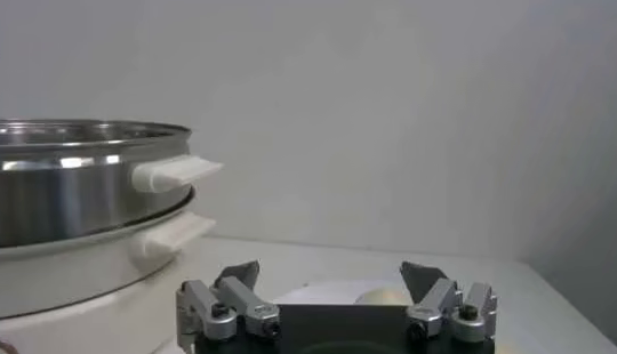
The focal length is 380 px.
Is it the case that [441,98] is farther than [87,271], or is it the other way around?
[441,98]

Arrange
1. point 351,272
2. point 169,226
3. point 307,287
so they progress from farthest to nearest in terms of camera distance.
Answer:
point 351,272 > point 307,287 > point 169,226

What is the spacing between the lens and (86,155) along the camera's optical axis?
28.4cm

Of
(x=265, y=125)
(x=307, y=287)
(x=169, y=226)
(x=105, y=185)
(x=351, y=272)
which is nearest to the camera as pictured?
(x=105, y=185)

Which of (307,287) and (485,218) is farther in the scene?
(485,218)

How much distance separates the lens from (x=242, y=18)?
0.630 metres

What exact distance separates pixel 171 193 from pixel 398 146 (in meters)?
0.392

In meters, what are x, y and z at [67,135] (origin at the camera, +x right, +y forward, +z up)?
(-0.317, 0.495, 0.055)

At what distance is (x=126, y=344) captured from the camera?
0.337 metres

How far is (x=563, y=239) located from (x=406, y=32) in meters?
0.436

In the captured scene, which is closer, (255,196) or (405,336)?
(405,336)

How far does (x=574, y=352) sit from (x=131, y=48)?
78.9cm

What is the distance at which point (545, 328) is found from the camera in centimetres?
45.0

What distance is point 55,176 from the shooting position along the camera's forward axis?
0.270m

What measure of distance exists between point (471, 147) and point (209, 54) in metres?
0.471

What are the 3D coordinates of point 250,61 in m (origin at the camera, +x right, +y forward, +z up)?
(-0.098, 0.641, 0.198)

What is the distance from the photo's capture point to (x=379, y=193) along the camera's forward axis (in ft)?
2.122

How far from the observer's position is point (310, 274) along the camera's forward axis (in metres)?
0.567

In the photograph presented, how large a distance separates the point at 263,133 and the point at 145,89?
231mm

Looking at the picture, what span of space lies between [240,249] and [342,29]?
407 millimetres

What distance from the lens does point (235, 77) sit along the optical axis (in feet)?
2.131

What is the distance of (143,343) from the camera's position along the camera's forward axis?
0.356 metres

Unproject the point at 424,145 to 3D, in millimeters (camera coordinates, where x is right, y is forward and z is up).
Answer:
(193, 621, 52)
